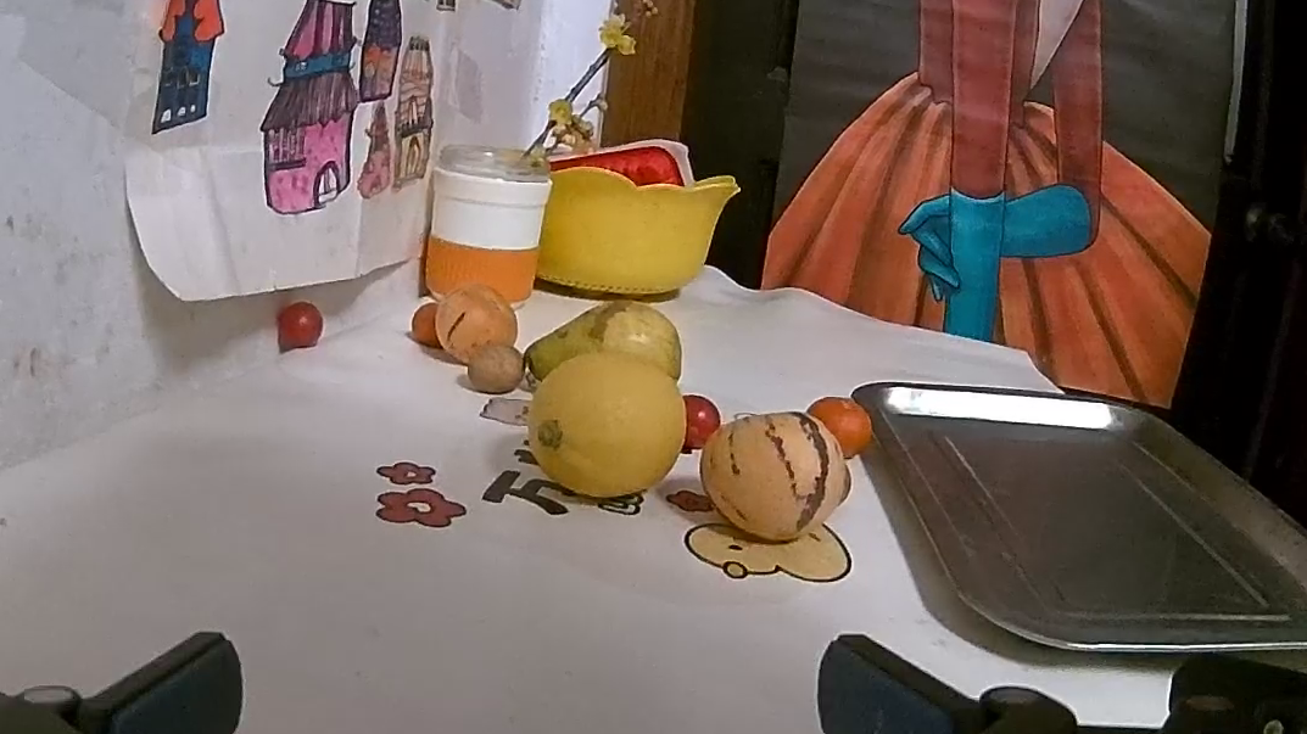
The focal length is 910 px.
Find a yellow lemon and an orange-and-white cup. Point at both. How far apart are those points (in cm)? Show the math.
Yellow lemon: pixel (605, 416), depth: about 31.6 cm
Orange-and-white cup: pixel (491, 202), depth: about 59.5 cm
Offset across the image: about 15.5 cm
Depth offset = 59.5 - 31.6 = 27.9 cm
Distance = sqrt(offset across the image^2 + depth offset^2) = sqrt(15.5^2 + 27.9^2) = 31.9 cm
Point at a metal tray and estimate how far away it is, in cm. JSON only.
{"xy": [1079, 521], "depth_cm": 35.1}
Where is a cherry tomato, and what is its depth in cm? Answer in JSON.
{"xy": [301, 323], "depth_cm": 46.1}
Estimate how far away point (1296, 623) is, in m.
0.249
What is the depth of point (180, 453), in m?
0.324
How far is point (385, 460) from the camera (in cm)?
34.7
